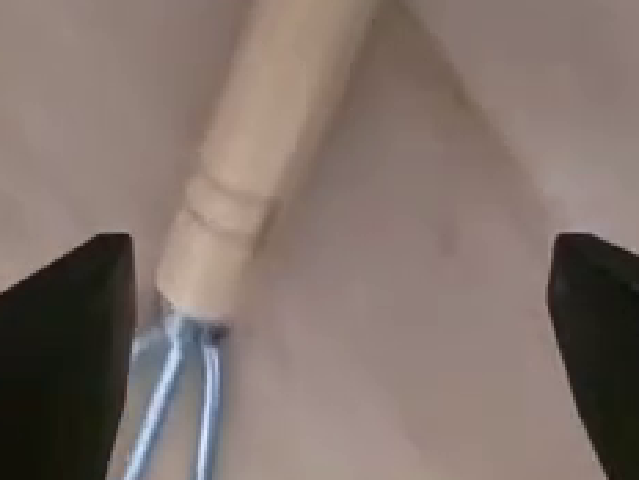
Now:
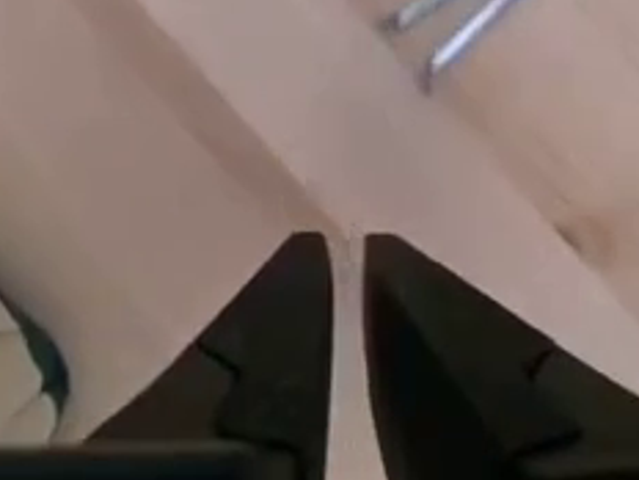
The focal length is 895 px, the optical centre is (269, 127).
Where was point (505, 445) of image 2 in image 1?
on the gripper
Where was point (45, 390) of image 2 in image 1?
out of view
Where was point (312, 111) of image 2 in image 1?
out of view
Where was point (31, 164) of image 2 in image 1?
out of view
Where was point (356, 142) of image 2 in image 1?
out of view
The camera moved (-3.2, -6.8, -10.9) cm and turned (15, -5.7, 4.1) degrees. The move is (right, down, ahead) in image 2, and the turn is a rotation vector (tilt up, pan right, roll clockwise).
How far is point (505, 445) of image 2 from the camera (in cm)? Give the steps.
Same point in image 1: it moves with the camera, so can't triangulate
Depth ≈ 6.0 cm
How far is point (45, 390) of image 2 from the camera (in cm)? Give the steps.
Same point in image 1: out of view, so can't triangulate
Depth ≈ 25.3 cm
